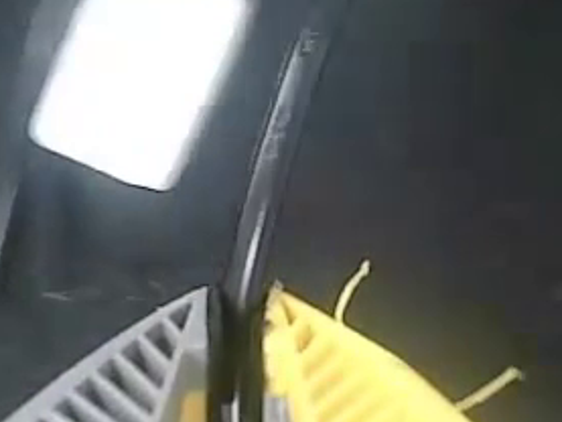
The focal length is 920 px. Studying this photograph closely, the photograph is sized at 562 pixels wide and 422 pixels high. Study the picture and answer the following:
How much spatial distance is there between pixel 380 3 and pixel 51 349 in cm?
13.0

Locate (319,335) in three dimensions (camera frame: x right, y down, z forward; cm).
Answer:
(0.5, 1.7, 12.2)

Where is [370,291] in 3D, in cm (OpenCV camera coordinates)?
(2.3, 2.0, 23.4)

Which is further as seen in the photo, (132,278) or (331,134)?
(132,278)

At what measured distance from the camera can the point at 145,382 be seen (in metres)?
0.107

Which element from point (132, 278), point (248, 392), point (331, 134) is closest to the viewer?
point (248, 392)

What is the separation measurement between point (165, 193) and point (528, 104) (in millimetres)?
91

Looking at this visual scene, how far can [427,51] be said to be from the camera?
21.0cm

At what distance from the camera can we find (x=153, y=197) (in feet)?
0.767

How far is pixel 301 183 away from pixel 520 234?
5.5cm

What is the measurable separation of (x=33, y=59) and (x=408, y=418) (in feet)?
0.511

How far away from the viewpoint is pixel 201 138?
22.9 centimetres

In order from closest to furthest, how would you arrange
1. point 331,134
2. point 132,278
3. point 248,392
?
point 248,392 < point 331,134 < point 132,278

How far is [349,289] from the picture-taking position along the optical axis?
23.5cm

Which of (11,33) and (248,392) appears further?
(11,33)

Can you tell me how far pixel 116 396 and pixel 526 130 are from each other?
13.9 cm

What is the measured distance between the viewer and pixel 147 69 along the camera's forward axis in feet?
0.691

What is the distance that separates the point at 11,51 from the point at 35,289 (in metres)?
0.064

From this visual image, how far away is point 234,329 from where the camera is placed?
0.427 ft

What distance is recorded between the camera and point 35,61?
22.7 centimetres

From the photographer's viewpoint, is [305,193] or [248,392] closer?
[248,392]

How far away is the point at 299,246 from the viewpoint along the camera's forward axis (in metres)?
0.231

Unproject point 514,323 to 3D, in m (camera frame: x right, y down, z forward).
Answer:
(0.059, 0.029, 0.234)
